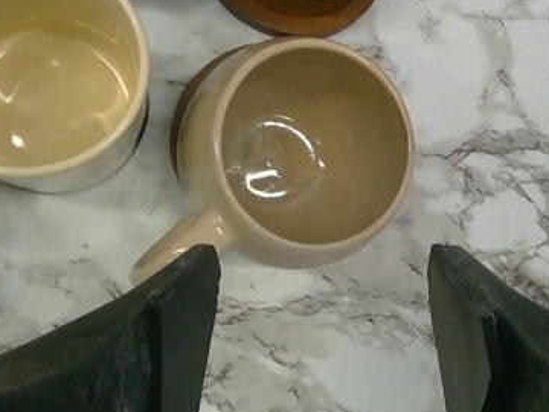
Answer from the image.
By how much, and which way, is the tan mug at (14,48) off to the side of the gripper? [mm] Left by 137mm
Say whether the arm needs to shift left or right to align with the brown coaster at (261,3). Left
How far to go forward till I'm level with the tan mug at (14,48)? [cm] 13.1cm
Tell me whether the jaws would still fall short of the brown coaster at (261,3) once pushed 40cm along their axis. No
